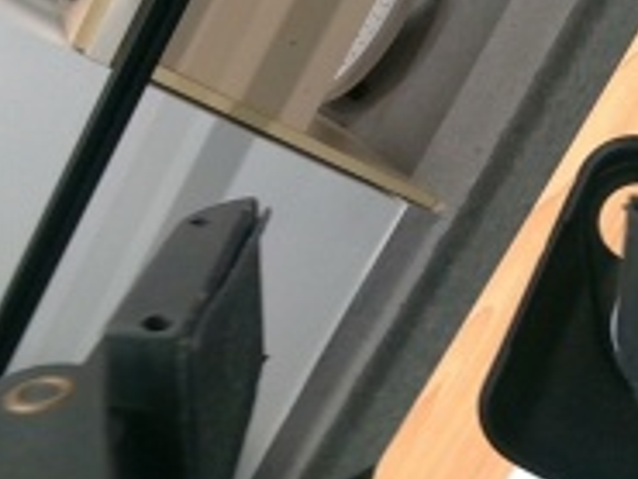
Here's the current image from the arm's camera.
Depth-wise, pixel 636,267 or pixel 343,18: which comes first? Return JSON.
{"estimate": "pixel 636,267"}
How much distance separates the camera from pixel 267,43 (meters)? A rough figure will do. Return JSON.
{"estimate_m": 1.3}
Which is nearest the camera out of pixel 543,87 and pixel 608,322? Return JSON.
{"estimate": "pixel 608,322"}
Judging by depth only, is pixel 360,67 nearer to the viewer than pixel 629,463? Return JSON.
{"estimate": false}
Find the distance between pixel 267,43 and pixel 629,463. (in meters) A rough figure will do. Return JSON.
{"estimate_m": 1.2}
